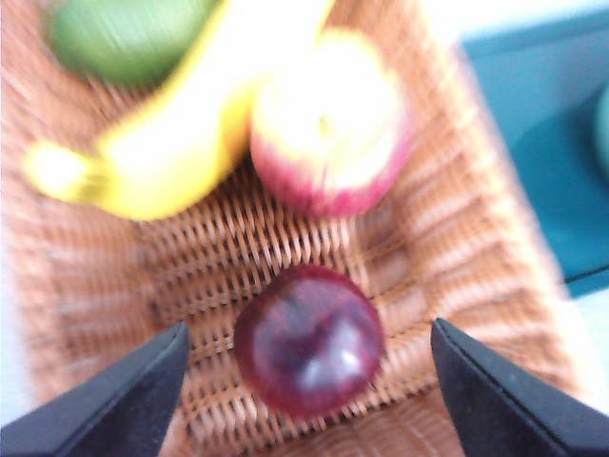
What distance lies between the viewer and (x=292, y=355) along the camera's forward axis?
6.08 inches

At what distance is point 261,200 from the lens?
9.01 inches

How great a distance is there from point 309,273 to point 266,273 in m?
0.06

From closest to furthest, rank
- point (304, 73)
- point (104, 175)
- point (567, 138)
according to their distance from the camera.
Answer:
point (104, 175), point (304, 73), point (567, 138)

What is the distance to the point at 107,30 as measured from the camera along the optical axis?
192mm

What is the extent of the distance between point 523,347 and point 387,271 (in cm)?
7.2

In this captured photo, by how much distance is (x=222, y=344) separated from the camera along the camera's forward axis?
0.696 ft

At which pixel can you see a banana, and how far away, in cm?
(163, 143), 17.4 cm

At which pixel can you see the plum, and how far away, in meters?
[309,341], 0.154 meters

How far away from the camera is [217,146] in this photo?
0.19 m

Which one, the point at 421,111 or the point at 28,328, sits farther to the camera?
the point at 421,111

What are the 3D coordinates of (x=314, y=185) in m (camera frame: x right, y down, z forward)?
(0.001, -0.017, 0.170)

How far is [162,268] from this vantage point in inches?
8.55

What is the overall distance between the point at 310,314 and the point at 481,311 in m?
0.08

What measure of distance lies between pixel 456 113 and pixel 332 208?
68mm

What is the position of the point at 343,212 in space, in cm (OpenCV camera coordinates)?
(1.3, -0.7, 18.1)

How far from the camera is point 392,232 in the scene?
229mm

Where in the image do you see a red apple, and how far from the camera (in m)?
[328, 125], 0.170 m

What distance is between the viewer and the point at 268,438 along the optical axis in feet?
0.67

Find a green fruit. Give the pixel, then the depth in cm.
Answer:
(125, 32), 19.3 cm

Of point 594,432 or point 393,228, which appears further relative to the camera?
point 393,228
